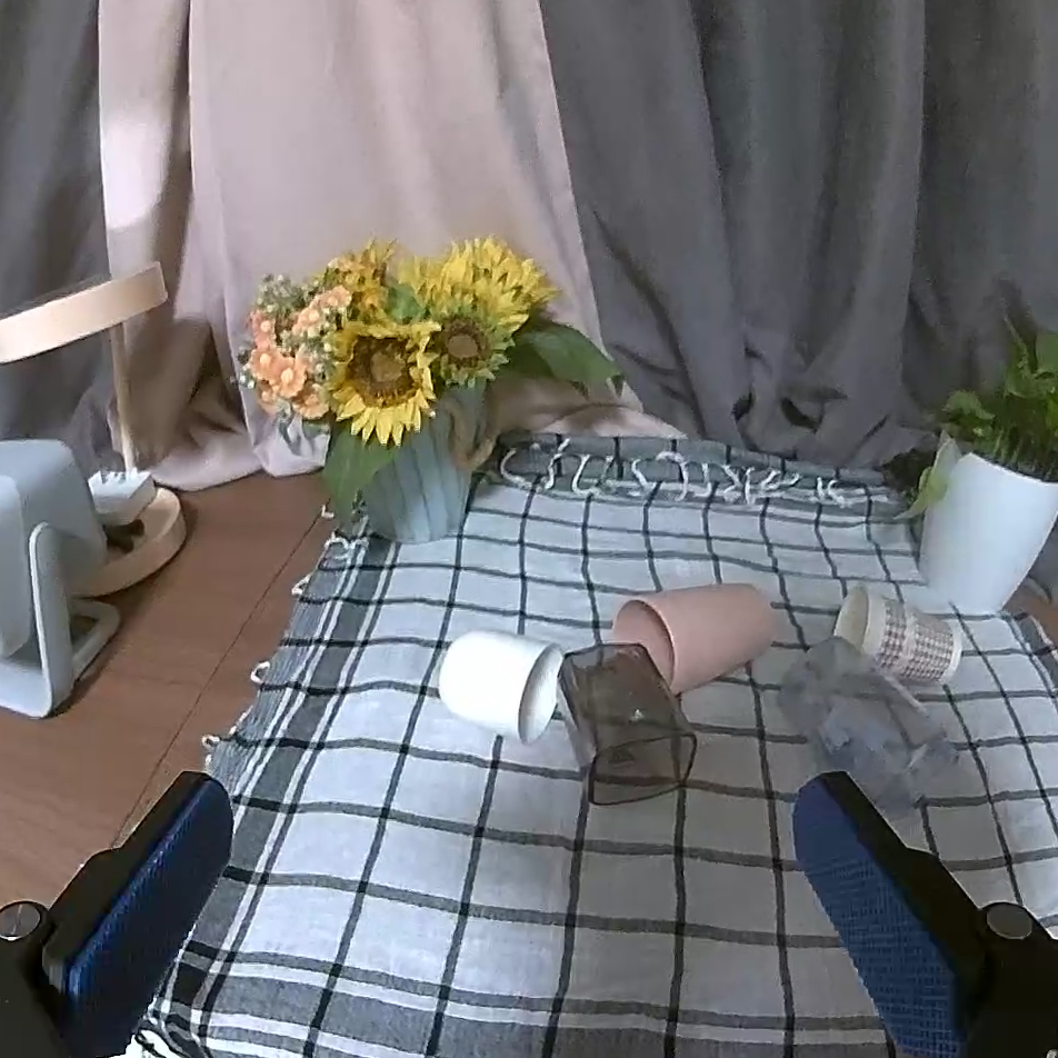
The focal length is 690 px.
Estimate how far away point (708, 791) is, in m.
0.41
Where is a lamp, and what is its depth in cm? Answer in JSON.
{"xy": [121, 497], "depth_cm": 62.7}
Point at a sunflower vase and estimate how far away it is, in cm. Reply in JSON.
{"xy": [416, 486], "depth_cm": 60.9}
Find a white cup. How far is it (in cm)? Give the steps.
Position in the image: (499, 682)
Opposite edges: (489, 731), (510, 634)
Size in the image = √((510 − 489)² + (731 − 634)²) = 99 px
Physical size ≈ 6.2 cm
Depth = focal length × physical size / size in the image = 690 × 6.2 / 99 = 43.2 cm
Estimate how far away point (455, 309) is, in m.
0.49
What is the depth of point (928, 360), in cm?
62.6
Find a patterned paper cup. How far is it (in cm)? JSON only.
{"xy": [899, 630], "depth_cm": 45.1}
